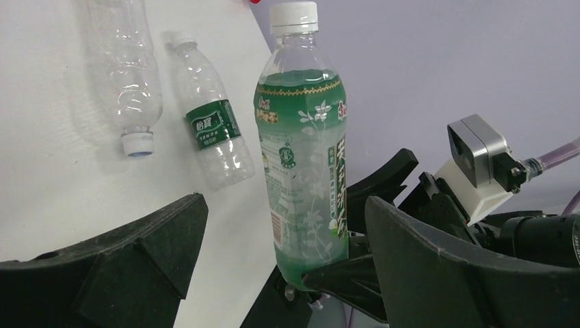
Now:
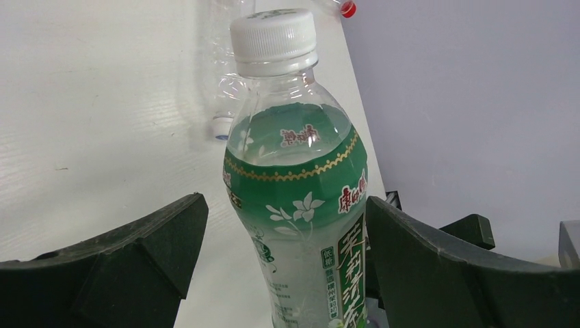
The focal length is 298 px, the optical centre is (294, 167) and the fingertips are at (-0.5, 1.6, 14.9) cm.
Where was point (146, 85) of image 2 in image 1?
[30, 113]
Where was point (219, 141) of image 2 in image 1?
[134, 158]
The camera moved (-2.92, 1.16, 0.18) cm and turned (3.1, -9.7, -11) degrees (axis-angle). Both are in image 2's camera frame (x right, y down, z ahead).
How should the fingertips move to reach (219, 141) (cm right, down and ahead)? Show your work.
In image 1: (134, 158)
Lens distortion: small
Without the rotation = (134, 158) rotated by (-3.1, 9.7, 11) degrees = (197, 151)
Parallax in x = 197 - 219 = -22 px
Pixels from centre = 197 - 294 = -97 px
Depth = (focal length * move right - pixels from centre * move ahead) / parallax = (298 * (-2.92) - (-97) * 0.18) / (-22) = (-870.16 - (-17.46)) / (-22) = -852.7 / (-22) = 38.8 cm
Right of the camera = (x - centre x) * depth / focal length = (219 - 294) * 38.8 / 298 = -9.8 cm
Down from the camera = (y - centre y) * depth / focal length = (141 - 167) * 38.8 / 298 = -3.4 cm
Offset = (right, down, depth) - fingertips = (-9.8, -3.4, 38.8) - (-0.5, 1.6, 14.9) = (-9.3, -5.0, 23.9) cm
Between the fingers? no
